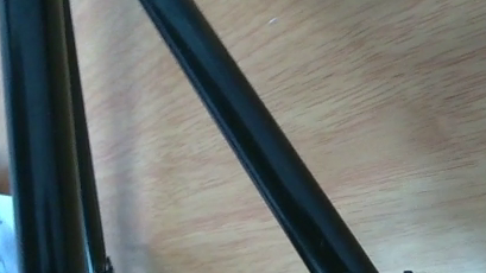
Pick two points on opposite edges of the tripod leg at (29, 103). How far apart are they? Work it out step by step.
Physical span ≈ 1.6 cm
Edges: (6, 105), (71, 100)
Span in pixels = √((71 - 6)² + (105 - 100)²) = 65 px
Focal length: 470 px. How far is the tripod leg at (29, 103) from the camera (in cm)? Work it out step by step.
Distance = focal length · physical span / span in pixels = 470 · 1.6 / 65 = 11.6 cm
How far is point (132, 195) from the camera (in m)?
0.224
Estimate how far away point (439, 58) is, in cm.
12.6
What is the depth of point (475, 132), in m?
0.123
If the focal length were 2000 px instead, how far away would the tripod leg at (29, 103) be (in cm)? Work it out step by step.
Distance = focal length · physical span / span in pixels = 2000 · 1.6 / 65 = 49.2 cm
